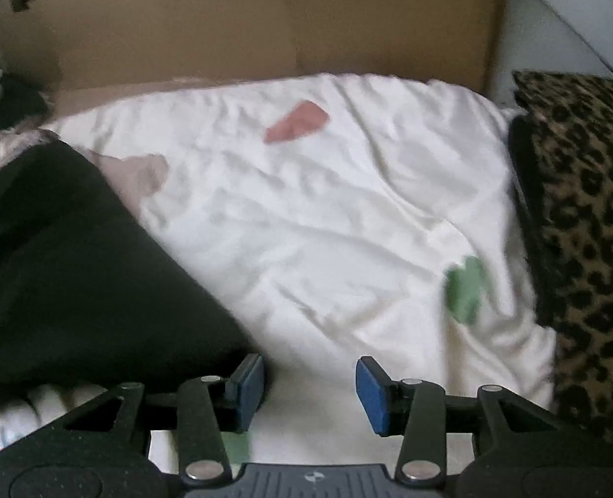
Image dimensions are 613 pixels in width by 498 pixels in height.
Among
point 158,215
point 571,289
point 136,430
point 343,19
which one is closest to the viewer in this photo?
point 136,430

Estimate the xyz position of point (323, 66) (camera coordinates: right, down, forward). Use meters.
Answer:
(0.020, -0.223, 0.410)

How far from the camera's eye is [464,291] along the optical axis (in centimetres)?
22.1

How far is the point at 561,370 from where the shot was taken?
0.180 meters

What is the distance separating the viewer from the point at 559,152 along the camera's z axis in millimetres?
214

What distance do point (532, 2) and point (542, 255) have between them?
0.285 metres

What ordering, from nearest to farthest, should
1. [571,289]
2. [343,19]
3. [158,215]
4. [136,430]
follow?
[136,430]
[571,289]
[158,215]
[343,19]

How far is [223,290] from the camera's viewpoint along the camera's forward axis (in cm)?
25.4

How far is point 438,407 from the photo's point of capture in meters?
0.077

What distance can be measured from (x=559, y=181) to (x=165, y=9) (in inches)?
19.70

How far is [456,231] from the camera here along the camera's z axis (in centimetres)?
25.0

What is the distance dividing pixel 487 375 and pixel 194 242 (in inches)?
9.05

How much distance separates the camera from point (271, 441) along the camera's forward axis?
18.9cm

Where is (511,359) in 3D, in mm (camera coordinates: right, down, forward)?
(128, 67, 197)

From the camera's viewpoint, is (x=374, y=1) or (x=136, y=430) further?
(x=374, y=1)

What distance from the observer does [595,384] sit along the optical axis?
0.546 ft

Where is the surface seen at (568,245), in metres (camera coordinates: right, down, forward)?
(0.168, -0.005, 0.194)

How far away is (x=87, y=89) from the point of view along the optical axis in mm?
545

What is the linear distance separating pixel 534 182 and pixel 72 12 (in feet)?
2.252

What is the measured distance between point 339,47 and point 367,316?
31.6 centimetres

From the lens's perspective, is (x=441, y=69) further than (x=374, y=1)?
Yes

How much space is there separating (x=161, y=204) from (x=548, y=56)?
1.433ft

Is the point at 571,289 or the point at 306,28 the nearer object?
the point at 571,289
